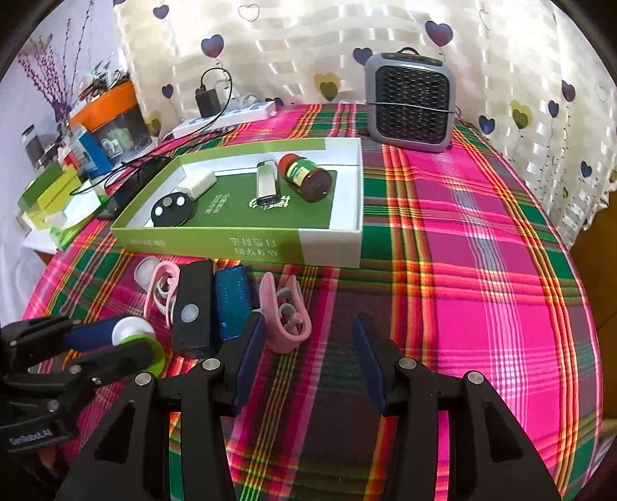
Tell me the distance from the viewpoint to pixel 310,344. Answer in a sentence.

Pixel 310,344 appears at a camera distance of 13.0 cm.

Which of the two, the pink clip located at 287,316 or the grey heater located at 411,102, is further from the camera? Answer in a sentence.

Comparing the pink clip located at 287,316 with the grey heater located at 411,102, the object at greater depth is the grey heater.

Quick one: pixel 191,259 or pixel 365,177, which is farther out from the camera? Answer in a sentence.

Between pixel 365,177 and pixel 191,259, the one lying at greater depth is pixel 365,177.

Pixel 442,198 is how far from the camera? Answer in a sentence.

Along the camera's viewing axis, pixel 442,198 is 19.9 cm out.

